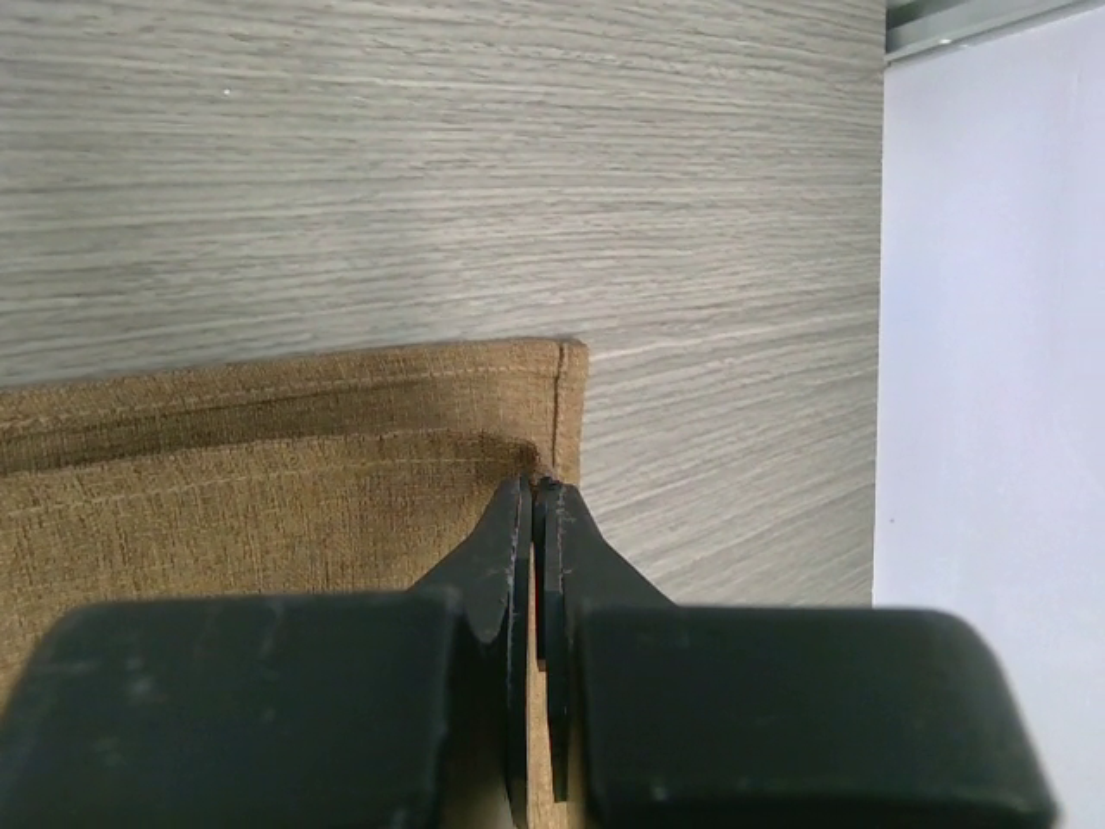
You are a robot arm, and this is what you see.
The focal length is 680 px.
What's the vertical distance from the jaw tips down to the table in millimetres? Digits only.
45
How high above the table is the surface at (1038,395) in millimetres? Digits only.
47
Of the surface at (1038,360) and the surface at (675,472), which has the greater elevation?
surface at (1038,360)
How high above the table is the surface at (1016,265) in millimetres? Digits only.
36
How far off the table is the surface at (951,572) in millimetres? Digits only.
17
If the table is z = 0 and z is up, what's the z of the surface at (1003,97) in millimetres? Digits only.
27
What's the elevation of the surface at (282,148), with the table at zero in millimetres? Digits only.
0
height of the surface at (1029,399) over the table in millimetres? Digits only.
44
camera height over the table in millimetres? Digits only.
167
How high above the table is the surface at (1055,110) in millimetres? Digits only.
46
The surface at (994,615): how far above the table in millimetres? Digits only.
37
